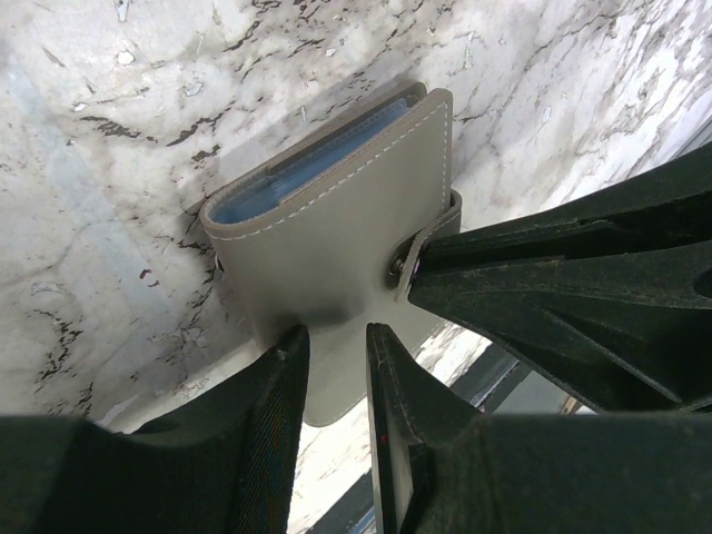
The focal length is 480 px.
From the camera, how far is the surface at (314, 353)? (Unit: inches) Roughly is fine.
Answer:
6 in
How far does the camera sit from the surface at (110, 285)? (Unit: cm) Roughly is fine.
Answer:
11 cm
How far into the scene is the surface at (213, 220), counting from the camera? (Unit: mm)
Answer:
109 mm
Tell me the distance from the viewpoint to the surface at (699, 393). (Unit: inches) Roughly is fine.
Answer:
5 in
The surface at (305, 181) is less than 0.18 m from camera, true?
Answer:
yep
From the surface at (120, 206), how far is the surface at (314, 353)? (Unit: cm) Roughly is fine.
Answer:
8 cm
